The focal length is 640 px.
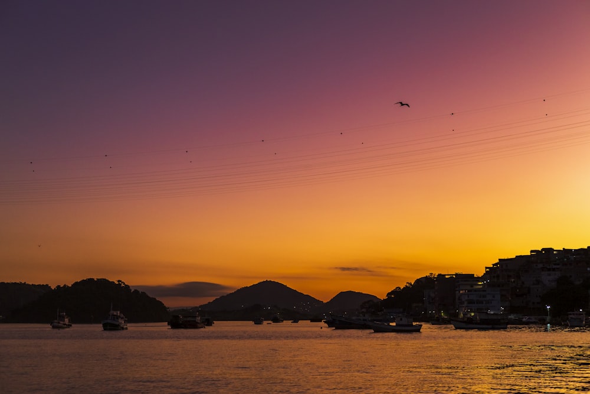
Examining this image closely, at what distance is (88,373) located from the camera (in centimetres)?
6788

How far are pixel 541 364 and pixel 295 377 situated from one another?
27486 millimetres

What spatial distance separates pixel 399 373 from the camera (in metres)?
65.2

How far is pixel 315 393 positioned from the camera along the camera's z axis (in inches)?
2036

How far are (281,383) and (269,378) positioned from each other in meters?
4.61

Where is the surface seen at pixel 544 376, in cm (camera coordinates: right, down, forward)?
(2267, 1631, 5822)

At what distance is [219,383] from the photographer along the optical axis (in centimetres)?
5853

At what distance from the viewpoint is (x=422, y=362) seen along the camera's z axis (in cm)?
7688

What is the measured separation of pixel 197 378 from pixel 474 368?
94.8ft

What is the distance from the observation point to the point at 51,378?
6384cm

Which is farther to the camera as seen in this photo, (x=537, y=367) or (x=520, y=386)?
(x=537, y=367)

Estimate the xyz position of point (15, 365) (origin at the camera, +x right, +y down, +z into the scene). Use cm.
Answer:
(-3411, 2056, 7800)

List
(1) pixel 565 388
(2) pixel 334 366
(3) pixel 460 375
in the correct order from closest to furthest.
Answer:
(1) pixel 565 388 < (3) pixel 460 375 < (2) pixel 334 366

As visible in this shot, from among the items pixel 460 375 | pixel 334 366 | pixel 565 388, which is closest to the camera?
pixel 565 388

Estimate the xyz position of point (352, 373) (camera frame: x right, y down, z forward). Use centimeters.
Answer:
(596, 1821, 6631)

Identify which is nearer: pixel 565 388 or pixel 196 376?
pixel 565 388

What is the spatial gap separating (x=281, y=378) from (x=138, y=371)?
1760 cm

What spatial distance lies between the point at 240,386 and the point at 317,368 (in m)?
17.7

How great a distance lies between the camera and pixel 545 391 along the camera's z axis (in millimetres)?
48750

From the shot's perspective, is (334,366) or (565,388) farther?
(334,366)

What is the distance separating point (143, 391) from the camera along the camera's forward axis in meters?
53.0

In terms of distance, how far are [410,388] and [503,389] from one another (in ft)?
24.0

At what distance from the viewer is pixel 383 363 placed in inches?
3014
